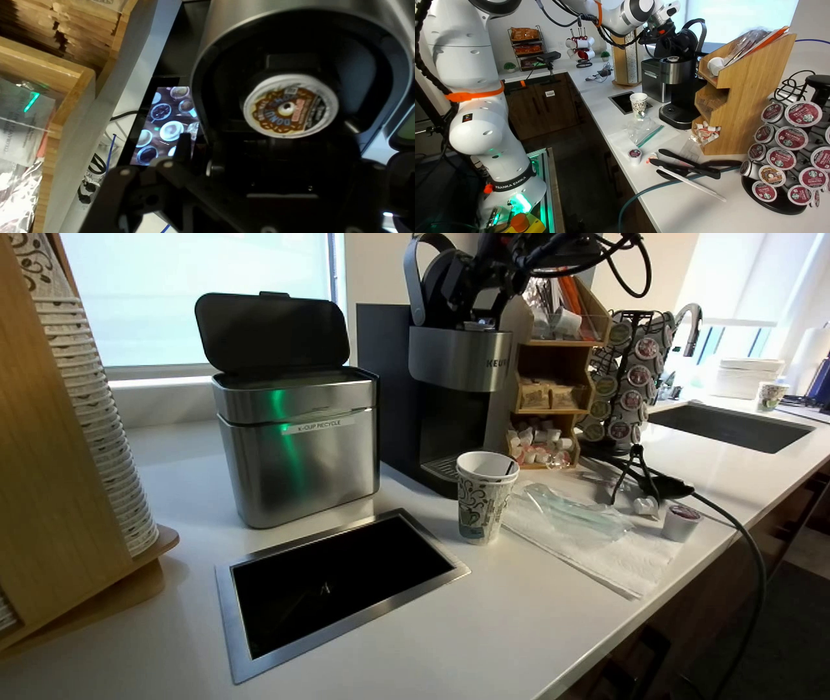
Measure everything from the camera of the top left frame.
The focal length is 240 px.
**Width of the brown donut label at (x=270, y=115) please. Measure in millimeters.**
Probably around 39mm.

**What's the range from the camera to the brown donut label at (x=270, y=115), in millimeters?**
It's 141mm away.

